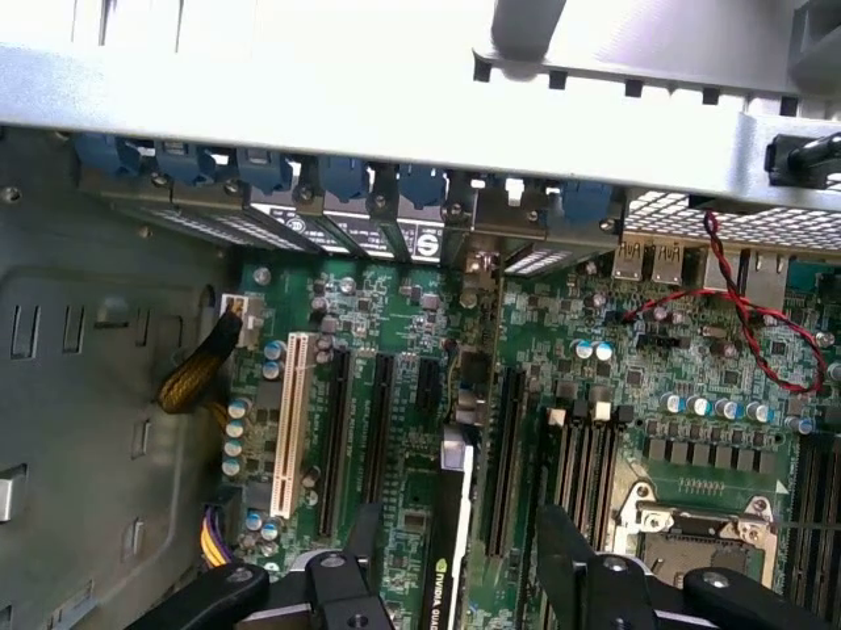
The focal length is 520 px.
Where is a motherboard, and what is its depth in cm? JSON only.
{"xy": [456, 403], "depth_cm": 19.1}
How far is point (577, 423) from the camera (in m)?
0.235
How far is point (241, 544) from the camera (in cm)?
24.4
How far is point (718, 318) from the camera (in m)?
0.245
